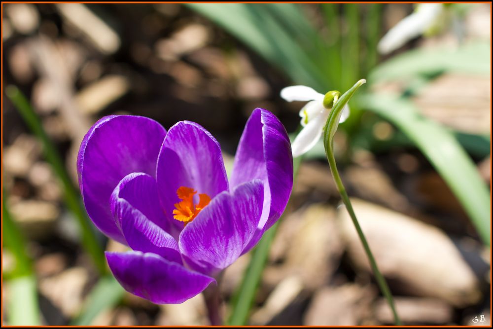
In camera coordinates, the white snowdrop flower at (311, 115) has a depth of 8 in.
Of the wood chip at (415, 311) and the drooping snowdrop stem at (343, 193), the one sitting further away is the wood chip.
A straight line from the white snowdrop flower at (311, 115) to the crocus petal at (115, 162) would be 2 in long.
